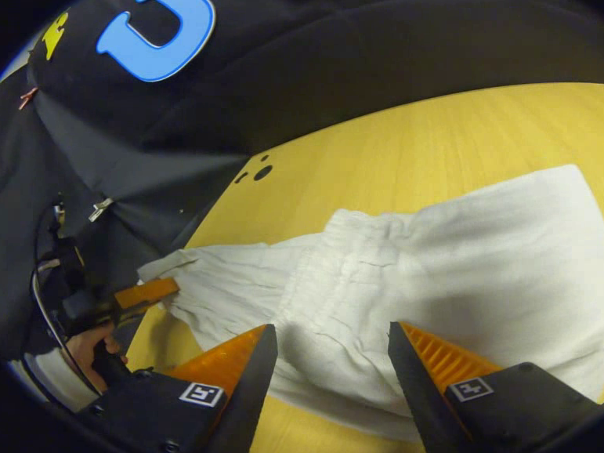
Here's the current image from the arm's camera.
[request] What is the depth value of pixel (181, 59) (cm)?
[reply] It's about 36.0 cm away.
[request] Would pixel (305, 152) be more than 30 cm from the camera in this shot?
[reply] yes
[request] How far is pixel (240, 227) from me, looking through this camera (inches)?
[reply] Roughly 18.5 in.
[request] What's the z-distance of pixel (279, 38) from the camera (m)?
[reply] I'd say 0.327 m.
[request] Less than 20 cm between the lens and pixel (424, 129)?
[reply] no
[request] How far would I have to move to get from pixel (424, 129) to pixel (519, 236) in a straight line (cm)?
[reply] Approximately 27.8 cm.
